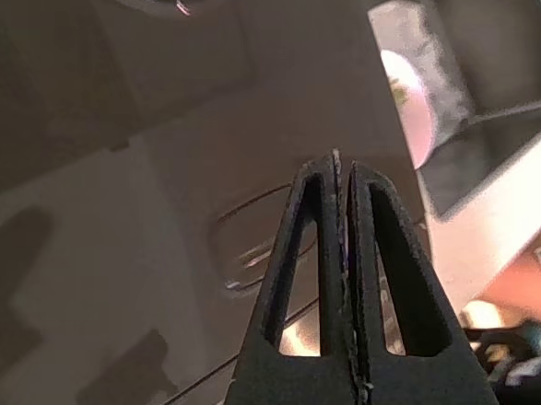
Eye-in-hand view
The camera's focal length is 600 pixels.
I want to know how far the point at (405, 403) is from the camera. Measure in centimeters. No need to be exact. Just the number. 8
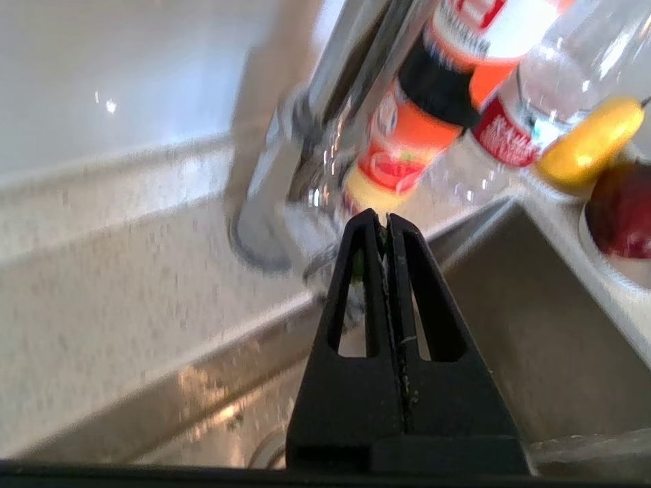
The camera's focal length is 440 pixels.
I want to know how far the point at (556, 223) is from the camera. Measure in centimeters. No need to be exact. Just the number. 39
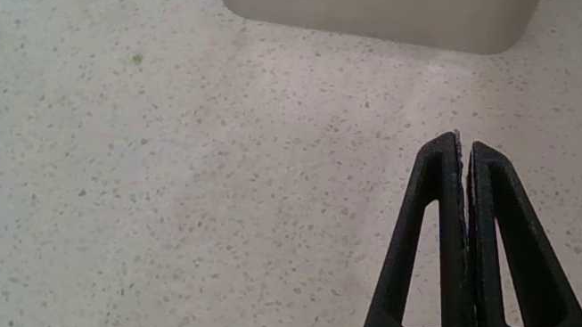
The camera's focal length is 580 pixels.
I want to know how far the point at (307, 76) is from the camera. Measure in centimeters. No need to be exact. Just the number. 38
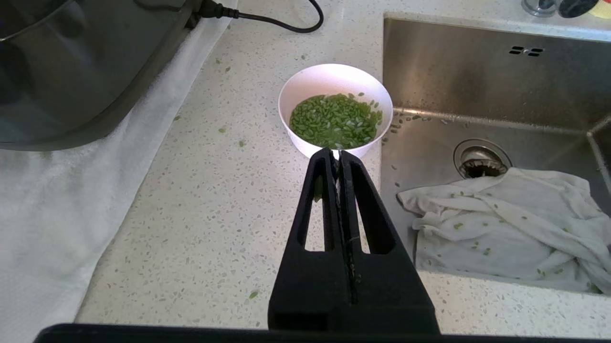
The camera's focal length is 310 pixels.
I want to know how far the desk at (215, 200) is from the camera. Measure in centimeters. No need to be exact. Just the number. 34
